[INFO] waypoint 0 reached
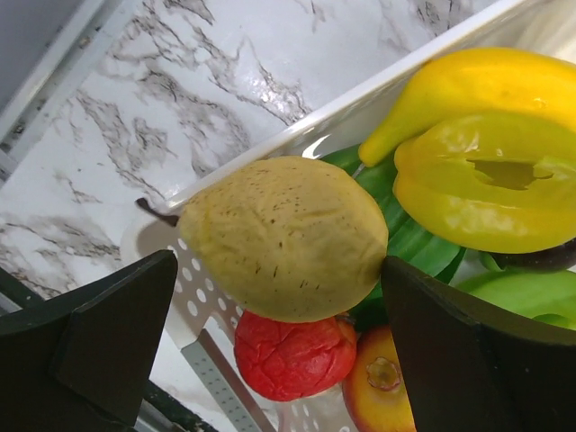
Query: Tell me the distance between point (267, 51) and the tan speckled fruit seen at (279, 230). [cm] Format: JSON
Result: {"estimate_cm": 15}
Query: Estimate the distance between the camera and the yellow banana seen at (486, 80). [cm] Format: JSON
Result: {"estimate_cm": 15}
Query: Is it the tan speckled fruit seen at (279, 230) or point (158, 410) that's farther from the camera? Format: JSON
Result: {"estimate": "point (158, 410)"}
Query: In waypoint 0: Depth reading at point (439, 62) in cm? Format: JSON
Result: {"estimate_cm": 16}
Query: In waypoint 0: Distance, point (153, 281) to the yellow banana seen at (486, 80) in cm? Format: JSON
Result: {"estimate_cm": 16}
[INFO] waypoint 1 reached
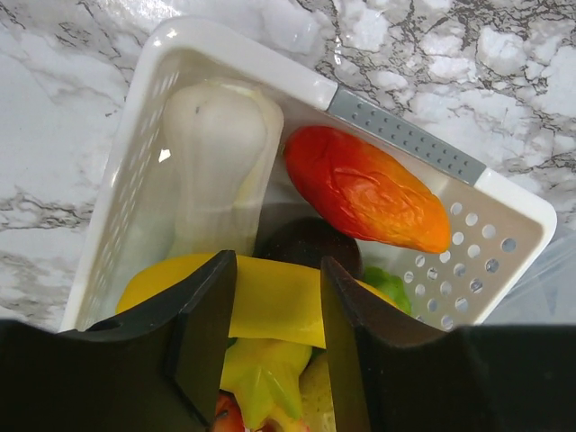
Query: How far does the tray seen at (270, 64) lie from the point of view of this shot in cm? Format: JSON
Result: {"estimate_cm": 12}
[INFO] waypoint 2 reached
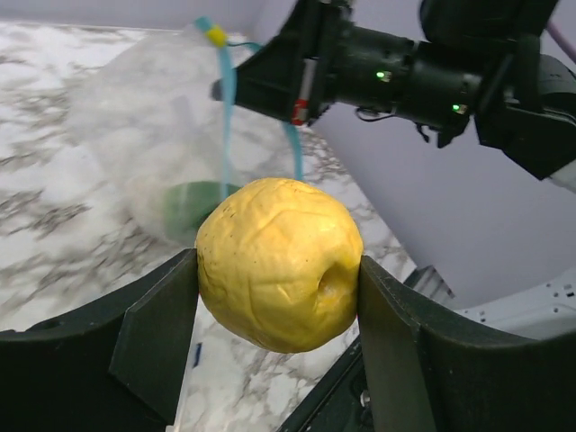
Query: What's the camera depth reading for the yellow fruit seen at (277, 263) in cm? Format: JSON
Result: {"estimate_cm": 12}
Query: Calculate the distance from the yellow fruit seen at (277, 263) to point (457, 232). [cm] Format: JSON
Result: {"estimate_cm": 75}
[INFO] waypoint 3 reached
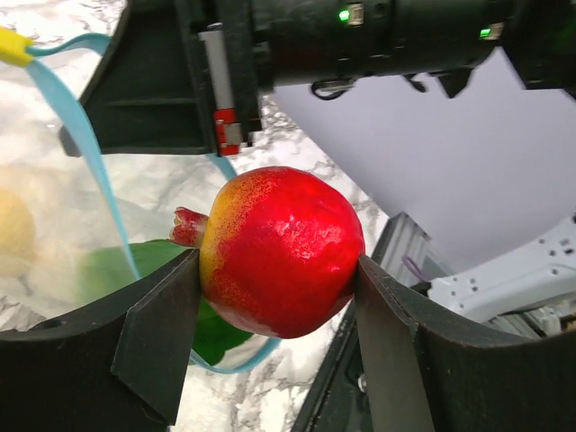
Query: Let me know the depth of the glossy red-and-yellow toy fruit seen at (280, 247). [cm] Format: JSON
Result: {"estimate_cm": 12}
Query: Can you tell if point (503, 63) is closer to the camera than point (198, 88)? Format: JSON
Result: {"estimate": false}
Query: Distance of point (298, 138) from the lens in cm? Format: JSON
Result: {"estimate_cm": 71}
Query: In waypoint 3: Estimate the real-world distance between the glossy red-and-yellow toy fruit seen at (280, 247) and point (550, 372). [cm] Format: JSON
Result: {"estimate_cm": 9}
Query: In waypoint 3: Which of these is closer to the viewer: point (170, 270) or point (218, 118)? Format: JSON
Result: {"estimate": "point (170, 270)"}
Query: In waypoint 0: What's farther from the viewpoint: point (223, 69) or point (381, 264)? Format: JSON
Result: {"estimate": "point (223, 69)"}
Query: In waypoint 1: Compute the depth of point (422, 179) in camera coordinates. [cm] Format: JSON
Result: {"estimate_cm": 24}
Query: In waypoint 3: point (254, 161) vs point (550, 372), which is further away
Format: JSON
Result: {"estimate": "point (254, 161)"}
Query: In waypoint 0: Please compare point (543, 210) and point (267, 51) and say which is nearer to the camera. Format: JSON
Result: {"estimate": "point (543, 210)"}
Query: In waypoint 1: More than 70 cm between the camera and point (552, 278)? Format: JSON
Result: {"estimate": false}
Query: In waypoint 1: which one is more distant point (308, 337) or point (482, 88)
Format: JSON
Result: {"estimate": "point (482, 88)"}
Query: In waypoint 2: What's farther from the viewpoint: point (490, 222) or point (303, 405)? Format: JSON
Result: {"estimate": "point (490, 222)"}
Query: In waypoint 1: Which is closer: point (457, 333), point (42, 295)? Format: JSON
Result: {"estimate": "point (457, 333)"}
